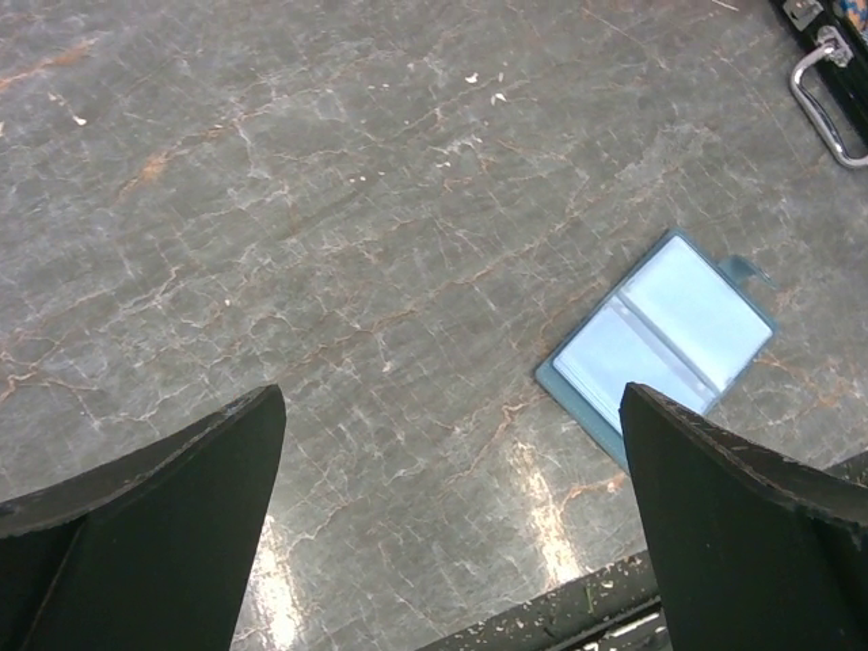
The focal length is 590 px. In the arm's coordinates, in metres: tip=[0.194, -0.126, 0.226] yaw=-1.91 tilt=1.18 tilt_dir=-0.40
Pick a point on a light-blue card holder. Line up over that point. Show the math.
Light-blue card holder: pixel (676, 332)
Spot straight below the gripper: (400, 463)
Offset right in the image ≈ 0.184 m
Offset up in the image ≈ 0.087 m
Image right, in the arm's axes = (cos(yaw), sin(yaw)) = (cos(-1.91), sin(-1.91)) = (-0.333, -0.943)
Image up, in the arm's axes = (-sin(yaw), cos(yaw)) = (0.943, -0.333)
Move = offset right * image right + offset up * image up = 0.184 * (-0.333, -0.943) + 0.087 * (0.943, -0.333) = (0.021, -0.202) m
Goal = tip + move = (0.194, -0.126) + (0.021, -0.202) = (0.215, -0.328) m
Length of the move = sqrt(0.021^2 + (-0.202)^2) = 0.203 m
Lined up already (within 0.02 m)? 0.203 >= 0.02, so no
